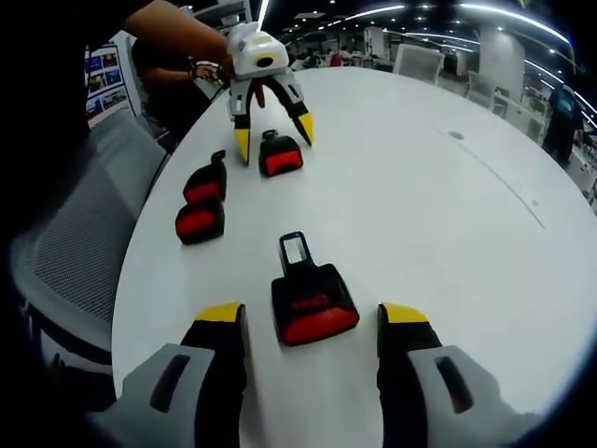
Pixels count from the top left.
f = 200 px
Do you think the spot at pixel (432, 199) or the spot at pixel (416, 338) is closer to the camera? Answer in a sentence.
Between the spot at pixel (416, 338) and the spot at pixel (432, 199), the nearer to the camera turns out to be the spot at pixel (416, 338).

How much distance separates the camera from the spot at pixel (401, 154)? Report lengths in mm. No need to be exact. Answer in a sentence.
In camera coordinates, the spot at pixel (401, 154) has a depth of 253 millimeters.

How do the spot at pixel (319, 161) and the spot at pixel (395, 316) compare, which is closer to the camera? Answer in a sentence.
Checking the spot at pixel (319, 161) against the spot at pixel (395, 316), the one with less depth is the spot at pixel (395, 316).

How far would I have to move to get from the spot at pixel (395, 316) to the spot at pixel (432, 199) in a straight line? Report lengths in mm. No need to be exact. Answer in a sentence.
The vector from the spot at pixel (395, 316) to the spot at pixel (432, 199) has a length of 162 millimeters.

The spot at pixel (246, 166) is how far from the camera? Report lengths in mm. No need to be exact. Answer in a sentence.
The photo places the spot at pixel (246, 166) at a depth of 286 millimeters.

